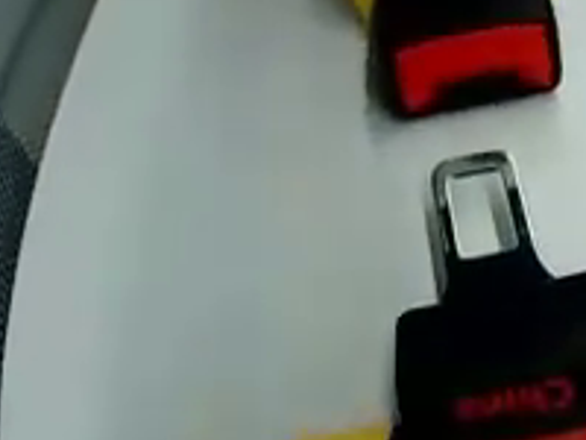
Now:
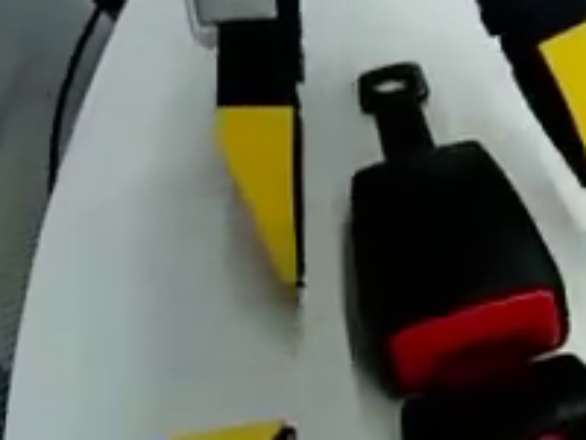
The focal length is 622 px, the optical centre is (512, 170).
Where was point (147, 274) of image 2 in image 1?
[189, 29]
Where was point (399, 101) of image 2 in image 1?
out of view
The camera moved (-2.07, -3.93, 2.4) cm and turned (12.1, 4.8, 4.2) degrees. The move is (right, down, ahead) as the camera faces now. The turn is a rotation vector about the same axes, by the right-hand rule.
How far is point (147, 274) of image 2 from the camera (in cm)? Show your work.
Match in image 1: (189, 29)
Lens distortion: too large to triangulate
Depth by eye ≈ 20.5 cm
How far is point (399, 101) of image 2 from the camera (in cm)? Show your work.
Match in image 1: out of view, so can't triangulate
Depth by eye ≈ 26.3 cm
